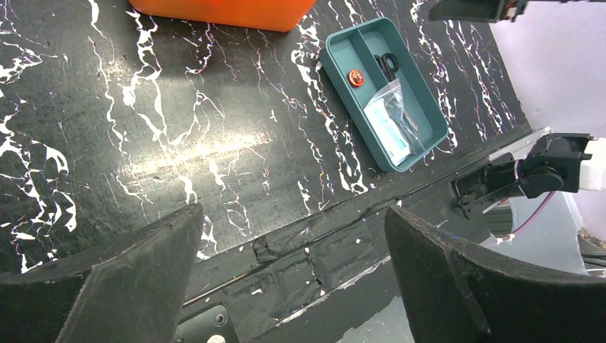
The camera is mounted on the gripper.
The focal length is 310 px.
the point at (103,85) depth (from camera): 305 mm.
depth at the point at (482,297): 72 mm.
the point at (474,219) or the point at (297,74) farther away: The point at (474,219).
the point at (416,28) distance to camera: 558 mm.
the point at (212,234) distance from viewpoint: 326 mm.
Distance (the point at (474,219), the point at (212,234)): 442 mm.
